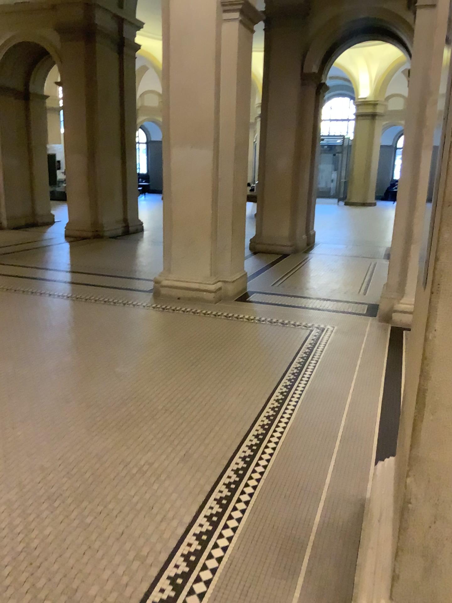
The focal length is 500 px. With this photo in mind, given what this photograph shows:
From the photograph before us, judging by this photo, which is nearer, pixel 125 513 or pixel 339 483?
pixel 125 513

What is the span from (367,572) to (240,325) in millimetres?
3245

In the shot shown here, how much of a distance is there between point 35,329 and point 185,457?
2.50 metres

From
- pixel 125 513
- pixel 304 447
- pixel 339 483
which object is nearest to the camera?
pixel 125 513

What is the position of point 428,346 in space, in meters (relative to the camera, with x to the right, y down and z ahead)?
(0.62, 0.16, 1.53)

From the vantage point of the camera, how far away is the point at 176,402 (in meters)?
3.28

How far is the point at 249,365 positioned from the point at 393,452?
5.01 ft

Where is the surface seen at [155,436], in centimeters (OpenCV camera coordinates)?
(-40, 80, 286)

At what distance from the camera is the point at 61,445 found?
8.89 ft

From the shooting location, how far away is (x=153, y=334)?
4.58 meters

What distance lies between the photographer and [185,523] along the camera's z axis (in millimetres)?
2146

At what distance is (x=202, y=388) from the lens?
138 inches

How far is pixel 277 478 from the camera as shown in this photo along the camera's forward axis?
2.50m

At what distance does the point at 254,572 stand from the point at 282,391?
165 centimetres

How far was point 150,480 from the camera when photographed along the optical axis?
7.99 feet

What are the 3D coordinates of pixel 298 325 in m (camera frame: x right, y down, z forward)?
(0.72, 0.29, 4.89)

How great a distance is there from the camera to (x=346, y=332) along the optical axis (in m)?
4.69

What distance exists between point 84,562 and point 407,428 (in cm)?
134

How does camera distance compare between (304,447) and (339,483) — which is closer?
(339,483)

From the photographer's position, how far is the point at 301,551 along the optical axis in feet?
6.62

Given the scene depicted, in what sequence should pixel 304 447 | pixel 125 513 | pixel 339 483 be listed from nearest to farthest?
1. pixel 125 513
2. pixel 339 483
3. pixel 304 447

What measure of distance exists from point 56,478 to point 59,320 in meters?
2.62
